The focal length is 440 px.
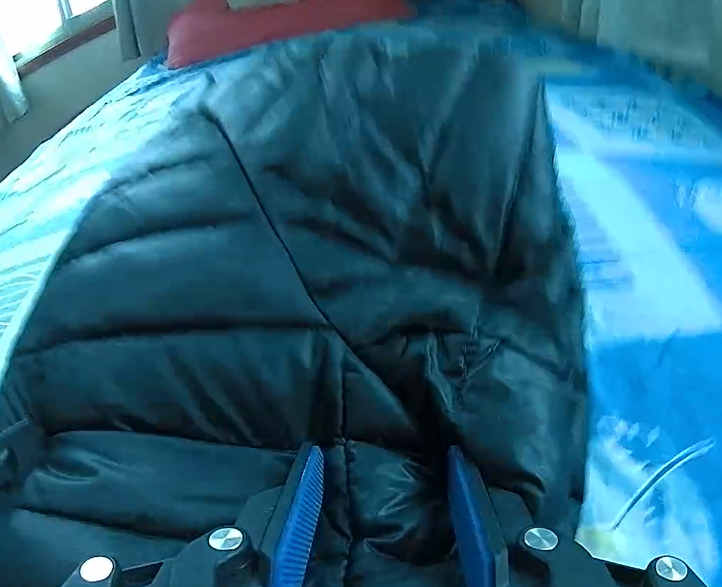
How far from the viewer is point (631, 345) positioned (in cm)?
19.5

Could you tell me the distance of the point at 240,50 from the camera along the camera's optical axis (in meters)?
1.172

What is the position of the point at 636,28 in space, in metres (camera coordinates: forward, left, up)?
(0.491, -0.412, 0.431)

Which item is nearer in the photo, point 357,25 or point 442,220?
point 442,220

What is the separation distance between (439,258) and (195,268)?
87mm

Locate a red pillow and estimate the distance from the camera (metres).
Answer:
[302, 14], 1.195 metres

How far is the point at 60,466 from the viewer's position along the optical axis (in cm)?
13.4

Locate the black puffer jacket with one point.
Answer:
(317,232)

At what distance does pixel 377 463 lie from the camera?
122 millimetres

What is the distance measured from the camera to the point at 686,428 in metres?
0.155

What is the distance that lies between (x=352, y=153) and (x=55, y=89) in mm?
2339

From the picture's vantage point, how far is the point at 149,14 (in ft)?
4.585

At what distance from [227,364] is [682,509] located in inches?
7.47

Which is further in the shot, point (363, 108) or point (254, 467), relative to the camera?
point (363, 108)

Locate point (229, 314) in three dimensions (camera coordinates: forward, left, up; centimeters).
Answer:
(14.5, 4.5, -0.6)

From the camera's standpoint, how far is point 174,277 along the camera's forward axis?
152 mm

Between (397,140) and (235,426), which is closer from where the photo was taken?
(235,426)

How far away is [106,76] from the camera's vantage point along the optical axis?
5.327 ft

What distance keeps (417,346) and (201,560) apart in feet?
0.297
